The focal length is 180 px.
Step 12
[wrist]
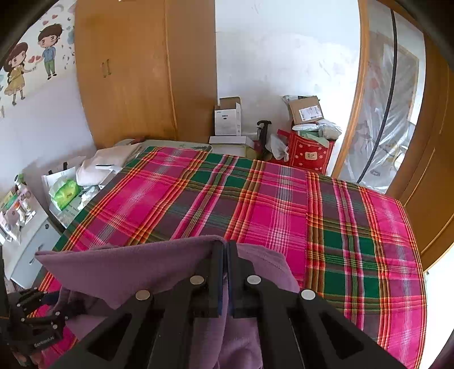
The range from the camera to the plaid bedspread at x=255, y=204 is 30.2 centimetres.
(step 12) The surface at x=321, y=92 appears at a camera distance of 83.8 centimetres.
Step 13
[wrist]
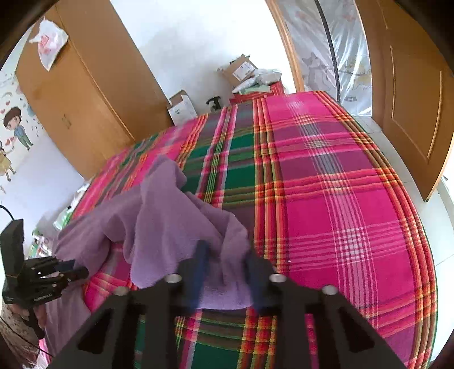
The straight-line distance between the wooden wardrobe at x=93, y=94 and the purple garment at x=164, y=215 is 97.3 centimetres.
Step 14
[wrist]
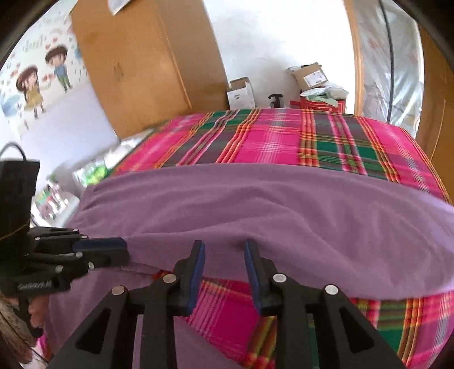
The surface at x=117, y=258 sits 13.8 centimetres from the camera.
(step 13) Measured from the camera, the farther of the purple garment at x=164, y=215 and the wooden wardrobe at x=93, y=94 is the wooden wardrobe.
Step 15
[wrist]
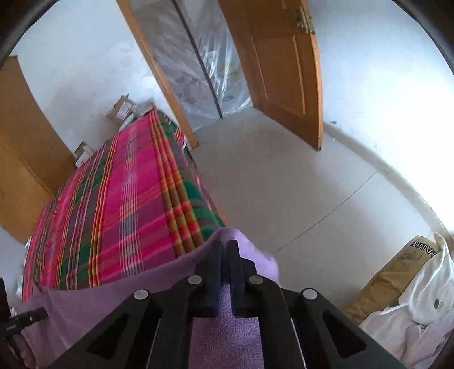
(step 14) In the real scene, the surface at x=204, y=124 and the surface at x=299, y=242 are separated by 38.3 centimetres, point to point.
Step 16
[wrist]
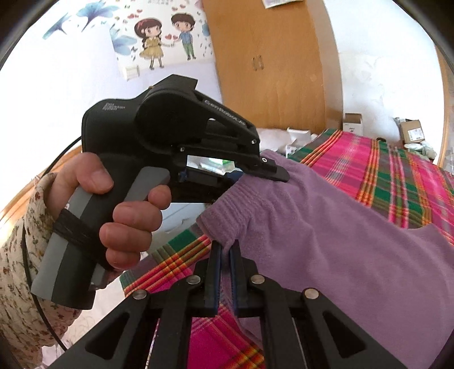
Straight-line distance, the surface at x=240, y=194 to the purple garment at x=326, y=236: 8.7 centimetres.
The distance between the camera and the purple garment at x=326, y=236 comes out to 13.5 centimetres.
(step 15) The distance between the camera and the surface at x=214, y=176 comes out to 126.0 centimetres.
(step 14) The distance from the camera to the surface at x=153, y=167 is 32.3 centimetres.
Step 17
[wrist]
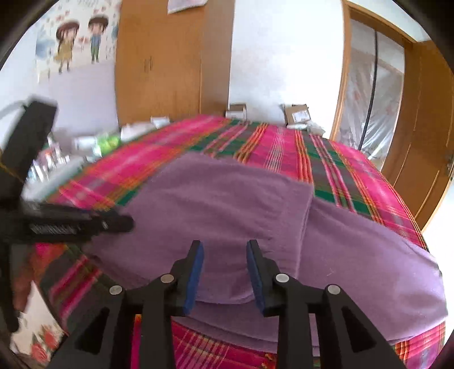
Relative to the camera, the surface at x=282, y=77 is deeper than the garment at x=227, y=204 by 94.1 centimetres.
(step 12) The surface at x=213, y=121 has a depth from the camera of 117.9 centimetres.
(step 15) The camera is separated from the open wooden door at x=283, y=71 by 92.0 centimetres.
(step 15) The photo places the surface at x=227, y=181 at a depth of 119.7 centimetres.
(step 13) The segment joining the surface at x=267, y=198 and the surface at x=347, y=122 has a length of 19.1 centimetres.
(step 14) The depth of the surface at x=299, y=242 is 13.3 centimetres.
